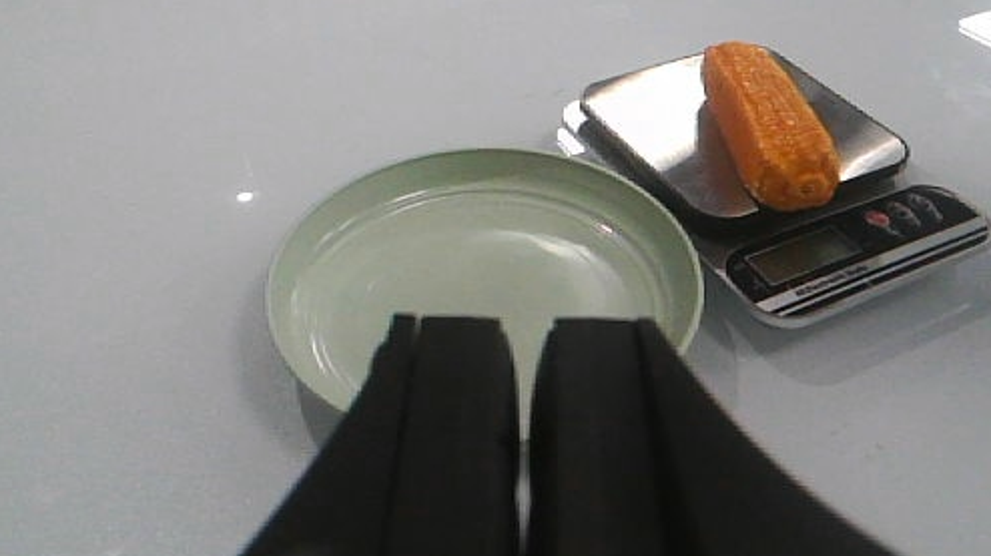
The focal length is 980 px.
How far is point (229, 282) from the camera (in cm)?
49.4
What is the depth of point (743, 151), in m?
0.472
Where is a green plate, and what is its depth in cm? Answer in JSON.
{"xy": [388, 284], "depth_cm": 47.7}
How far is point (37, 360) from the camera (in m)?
0.454
